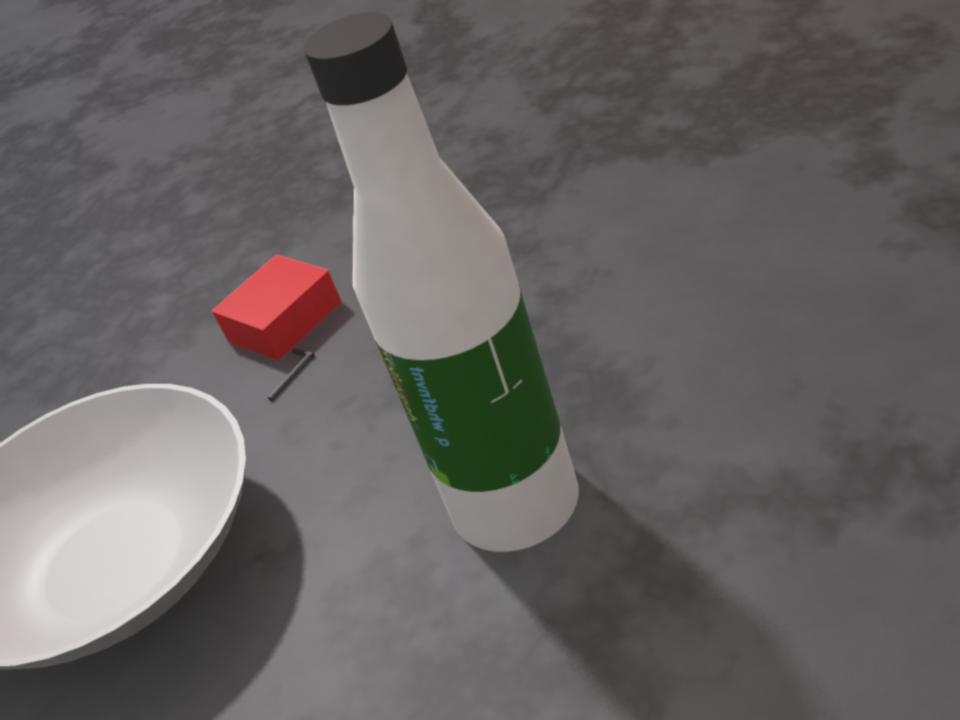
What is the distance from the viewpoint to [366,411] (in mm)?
578

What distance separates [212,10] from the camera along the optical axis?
1.07 meters

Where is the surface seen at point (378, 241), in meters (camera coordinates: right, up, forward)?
(-0.036, 0.042, 0.391)

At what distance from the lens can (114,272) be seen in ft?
2.46

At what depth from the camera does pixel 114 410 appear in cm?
57.8

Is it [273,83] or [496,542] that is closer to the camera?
[496,542]

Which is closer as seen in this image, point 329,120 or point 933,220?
point 933,220

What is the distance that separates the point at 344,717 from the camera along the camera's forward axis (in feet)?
1.46

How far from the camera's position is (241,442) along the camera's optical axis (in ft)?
1.71

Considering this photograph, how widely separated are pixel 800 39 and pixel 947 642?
0.47 metres

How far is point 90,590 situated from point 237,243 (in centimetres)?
28.1

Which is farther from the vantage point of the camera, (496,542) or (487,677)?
(496,542)

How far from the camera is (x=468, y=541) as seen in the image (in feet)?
1.62

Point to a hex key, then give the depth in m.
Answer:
[293, 372], 0.613 m

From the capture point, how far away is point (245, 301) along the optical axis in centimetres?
63.9

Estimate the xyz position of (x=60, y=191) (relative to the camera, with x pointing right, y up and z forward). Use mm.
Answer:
(-325, 130, 862)

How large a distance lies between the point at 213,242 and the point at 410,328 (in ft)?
1.25

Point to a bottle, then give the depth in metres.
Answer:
(443, 301), 0.395 metres

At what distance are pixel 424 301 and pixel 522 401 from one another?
68 mm
